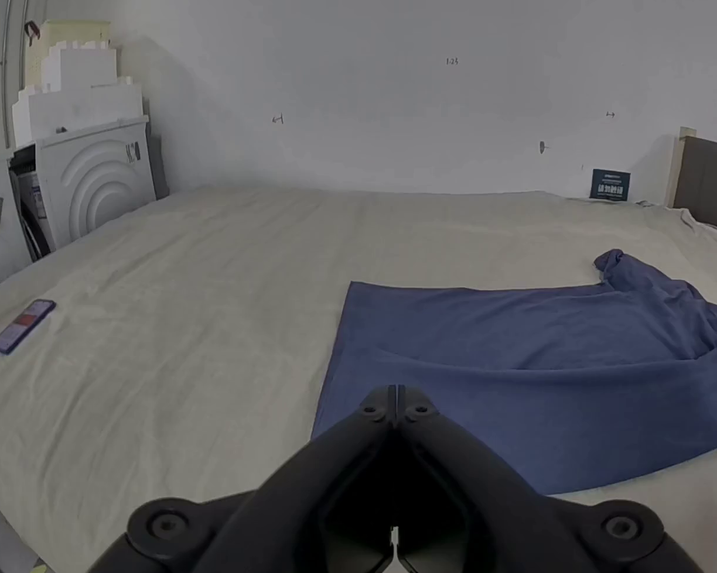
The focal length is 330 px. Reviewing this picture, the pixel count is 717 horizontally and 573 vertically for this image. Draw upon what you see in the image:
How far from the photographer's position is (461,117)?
3.225ft

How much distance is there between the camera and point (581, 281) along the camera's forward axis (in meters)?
0.50

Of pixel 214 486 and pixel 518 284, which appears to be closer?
pixel 214 486

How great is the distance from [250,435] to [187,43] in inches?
58.06

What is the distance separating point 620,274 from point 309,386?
0.53 metres

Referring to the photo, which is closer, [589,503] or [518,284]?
[589,503]

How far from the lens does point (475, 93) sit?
93.1 centimetres

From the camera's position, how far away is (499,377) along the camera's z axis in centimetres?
34.3

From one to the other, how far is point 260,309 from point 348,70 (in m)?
0.93

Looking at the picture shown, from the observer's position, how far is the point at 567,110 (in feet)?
2.88

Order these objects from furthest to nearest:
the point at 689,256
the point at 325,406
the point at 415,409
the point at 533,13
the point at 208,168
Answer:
the point at 208,168, the point at 533,13, the point at 689,256, the point at 325,406, the point at 415,409

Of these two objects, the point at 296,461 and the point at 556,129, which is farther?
the point at 556,129

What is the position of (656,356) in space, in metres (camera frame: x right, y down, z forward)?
(0.387, 0.110, 0.315)

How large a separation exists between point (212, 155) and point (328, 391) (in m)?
1.25

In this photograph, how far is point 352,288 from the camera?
1.692 feet

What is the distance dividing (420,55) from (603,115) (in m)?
0.70

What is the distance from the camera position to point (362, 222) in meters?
0.79

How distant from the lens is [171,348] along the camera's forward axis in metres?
0.41

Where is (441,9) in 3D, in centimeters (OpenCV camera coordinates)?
(25.4, -91.0, 80.5)

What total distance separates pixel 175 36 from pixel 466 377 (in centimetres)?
160.2

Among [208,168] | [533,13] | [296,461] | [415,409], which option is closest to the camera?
[296,461]

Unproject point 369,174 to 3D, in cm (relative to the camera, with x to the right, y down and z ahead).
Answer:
(3.5, -40.3, 115.1)

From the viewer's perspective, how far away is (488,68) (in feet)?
2.88
